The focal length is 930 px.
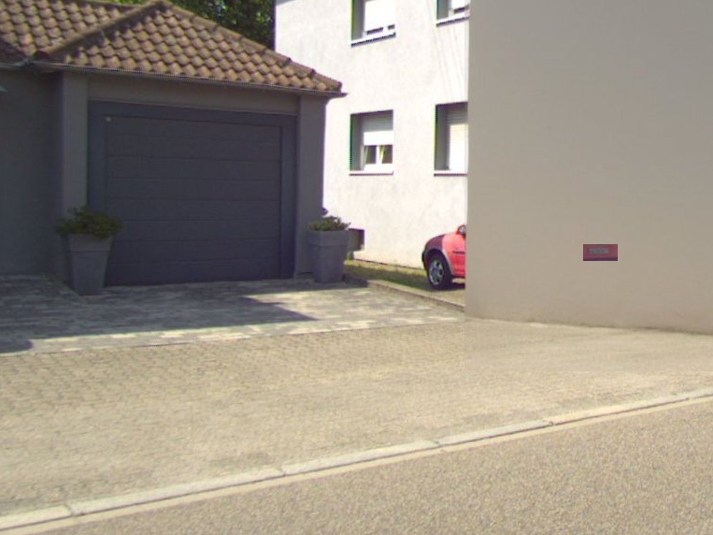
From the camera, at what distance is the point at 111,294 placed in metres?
12.9

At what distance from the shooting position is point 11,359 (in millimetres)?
8614

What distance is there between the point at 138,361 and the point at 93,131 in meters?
5.64

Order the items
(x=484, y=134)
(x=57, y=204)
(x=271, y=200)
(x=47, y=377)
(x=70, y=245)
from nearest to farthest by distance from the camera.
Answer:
(x=47, y=377)
(x=70, y=245)
(x=57, y=204)
(x=271, y=200)
(x=484, y=134)

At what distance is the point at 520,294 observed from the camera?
13.6 meters

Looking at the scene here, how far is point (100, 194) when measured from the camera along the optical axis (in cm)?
1342

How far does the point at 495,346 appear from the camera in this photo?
934 cm

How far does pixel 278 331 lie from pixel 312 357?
4.71 feet

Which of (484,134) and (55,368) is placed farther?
(484,134)

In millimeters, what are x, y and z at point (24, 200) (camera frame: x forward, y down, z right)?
(13572, -885, -4277)

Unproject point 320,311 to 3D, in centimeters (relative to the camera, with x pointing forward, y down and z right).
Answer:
(1149, 51, -38)

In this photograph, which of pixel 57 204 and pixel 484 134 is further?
pixel 484 134

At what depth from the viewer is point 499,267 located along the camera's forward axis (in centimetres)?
1352

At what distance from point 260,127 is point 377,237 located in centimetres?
593

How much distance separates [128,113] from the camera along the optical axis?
13.5 metres

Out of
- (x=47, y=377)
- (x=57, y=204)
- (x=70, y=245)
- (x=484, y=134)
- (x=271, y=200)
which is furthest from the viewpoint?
(x=484, y=134)

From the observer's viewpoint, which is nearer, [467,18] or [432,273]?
[432,273]

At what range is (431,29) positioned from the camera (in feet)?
58.3

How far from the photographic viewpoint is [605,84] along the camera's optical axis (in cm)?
1614

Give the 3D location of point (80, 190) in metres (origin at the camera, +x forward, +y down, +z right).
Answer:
(13.21, -1.00, -3.51)

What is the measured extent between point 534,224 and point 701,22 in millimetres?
7283

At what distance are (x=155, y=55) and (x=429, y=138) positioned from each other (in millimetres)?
5986

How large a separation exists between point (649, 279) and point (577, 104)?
3223 millimetres
